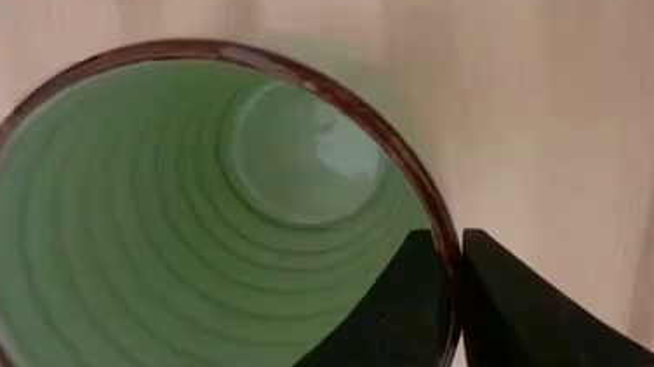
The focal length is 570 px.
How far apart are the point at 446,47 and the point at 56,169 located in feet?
0.391

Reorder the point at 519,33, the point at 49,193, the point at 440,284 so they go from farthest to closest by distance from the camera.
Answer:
the point at 519,33 → the point at 49,193 → the point at 440,284

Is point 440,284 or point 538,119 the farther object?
point 538,119

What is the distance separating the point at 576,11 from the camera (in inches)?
6.56

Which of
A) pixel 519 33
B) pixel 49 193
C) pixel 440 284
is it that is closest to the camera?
pixel 440 284

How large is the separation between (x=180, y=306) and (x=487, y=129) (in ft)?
0.363

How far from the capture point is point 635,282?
0.190m

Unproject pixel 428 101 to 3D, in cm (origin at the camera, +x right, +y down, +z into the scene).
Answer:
(3.4, -2.7, 18.5)

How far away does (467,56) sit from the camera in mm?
178

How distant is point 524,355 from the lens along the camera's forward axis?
64mm

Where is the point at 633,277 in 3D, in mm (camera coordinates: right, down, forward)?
(109, 34, 190)

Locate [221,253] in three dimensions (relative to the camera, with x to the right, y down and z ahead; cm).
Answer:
(-2.6, 1.7, 14.7)

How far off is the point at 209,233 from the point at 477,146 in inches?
3.65

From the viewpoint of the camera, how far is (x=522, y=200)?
19.0 centimetres

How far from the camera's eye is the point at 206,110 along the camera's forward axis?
5.69 inches

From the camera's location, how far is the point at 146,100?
0.120 m

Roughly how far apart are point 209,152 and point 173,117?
2.1 centimetres

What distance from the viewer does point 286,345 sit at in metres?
0.133

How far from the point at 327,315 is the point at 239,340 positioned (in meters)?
0.021

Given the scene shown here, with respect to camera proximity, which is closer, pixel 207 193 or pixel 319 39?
pixel 207 193

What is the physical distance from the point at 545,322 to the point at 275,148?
0.356 feet

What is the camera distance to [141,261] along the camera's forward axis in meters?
0.130

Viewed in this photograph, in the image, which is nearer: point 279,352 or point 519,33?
point 279,352
